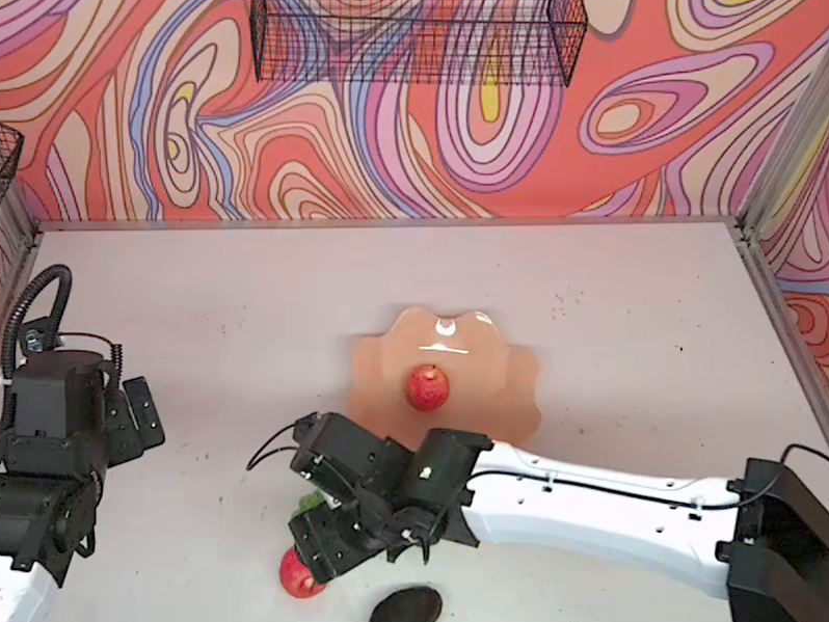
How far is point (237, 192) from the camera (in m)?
1.229
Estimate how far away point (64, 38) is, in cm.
102.3
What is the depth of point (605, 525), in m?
0.502
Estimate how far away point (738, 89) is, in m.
1.113
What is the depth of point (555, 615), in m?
0.851
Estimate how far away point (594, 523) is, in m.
0.506
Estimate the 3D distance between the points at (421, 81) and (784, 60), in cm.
51.1
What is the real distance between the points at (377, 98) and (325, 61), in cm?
9.8
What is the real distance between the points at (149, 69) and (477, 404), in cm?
64.6
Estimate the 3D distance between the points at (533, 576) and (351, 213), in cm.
64.6
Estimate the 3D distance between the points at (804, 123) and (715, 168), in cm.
13.9
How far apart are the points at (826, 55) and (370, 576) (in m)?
0.932
